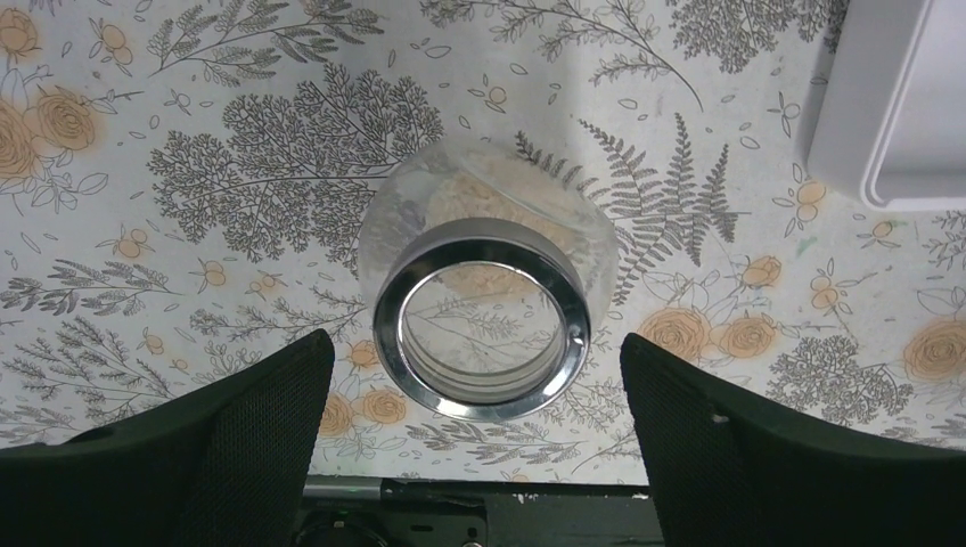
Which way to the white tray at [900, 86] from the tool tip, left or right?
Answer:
right
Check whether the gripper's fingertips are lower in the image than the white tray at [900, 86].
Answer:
yes
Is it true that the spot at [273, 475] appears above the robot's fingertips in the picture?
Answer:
no
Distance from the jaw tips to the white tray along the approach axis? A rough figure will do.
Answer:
~82 mm
